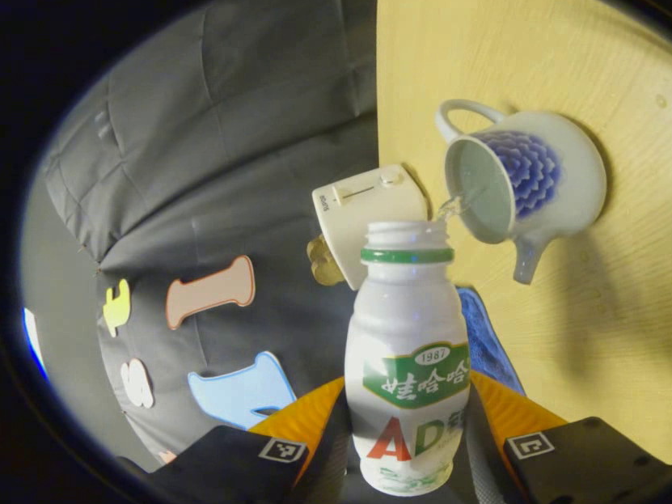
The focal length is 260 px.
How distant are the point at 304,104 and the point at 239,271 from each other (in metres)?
0.466

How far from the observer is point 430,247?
93mm

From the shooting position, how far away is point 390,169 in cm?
39.4

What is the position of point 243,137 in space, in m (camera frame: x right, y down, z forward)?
(-0.234, -0.300, 0.534)

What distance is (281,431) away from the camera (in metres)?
0.079

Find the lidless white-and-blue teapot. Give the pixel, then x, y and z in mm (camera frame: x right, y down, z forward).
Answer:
[528,184], at (76, -33, 81)

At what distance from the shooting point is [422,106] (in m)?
0.249

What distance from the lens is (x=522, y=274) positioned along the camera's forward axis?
105 mm

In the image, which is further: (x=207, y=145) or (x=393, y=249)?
(x=207, y=145)

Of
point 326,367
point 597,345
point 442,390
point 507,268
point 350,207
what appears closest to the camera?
point 442,390

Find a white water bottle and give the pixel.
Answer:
(407,349)

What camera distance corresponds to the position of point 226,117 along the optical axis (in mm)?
470

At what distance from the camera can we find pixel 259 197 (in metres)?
0.685

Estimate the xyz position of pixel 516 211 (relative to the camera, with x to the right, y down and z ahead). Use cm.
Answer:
(7.2, -2.0, 8.6)

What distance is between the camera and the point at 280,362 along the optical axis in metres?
0.499

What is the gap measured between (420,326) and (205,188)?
2.557 ft

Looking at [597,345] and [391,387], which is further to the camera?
[597,345]

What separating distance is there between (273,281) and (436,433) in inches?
21.25

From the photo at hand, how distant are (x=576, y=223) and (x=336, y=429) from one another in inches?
6.19
